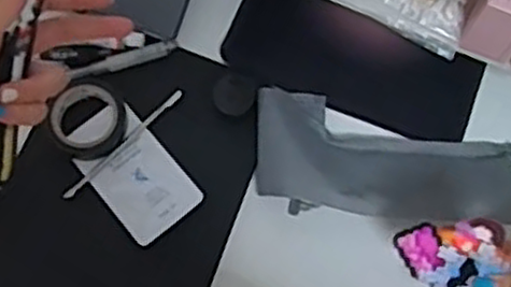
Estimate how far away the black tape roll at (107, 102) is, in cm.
59.7
